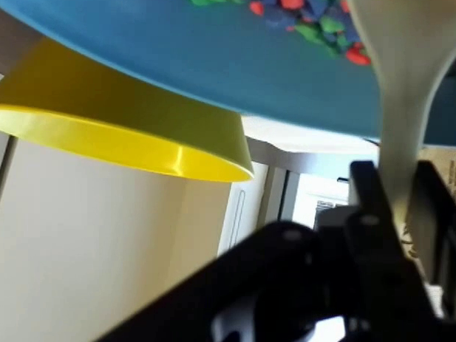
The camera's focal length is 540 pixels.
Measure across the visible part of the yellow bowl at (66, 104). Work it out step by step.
True size ≈ 15.0 cm
Edges: (4, 77), (251, 174)
Size in pixels = sqrt((251 - 4)^2 + (174 - 77)^2) = 265 px
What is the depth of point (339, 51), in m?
0.185
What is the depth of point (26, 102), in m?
0.276
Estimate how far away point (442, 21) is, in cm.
14.1
